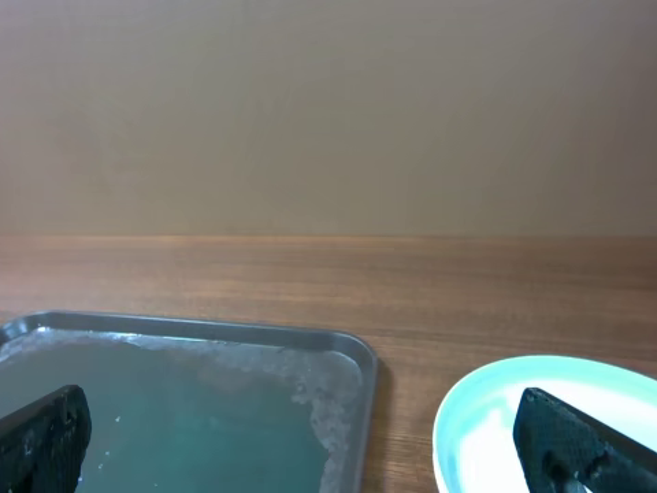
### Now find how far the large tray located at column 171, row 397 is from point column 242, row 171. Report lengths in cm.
35.2

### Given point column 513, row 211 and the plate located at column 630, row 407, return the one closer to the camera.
plate located at column 630, row 407

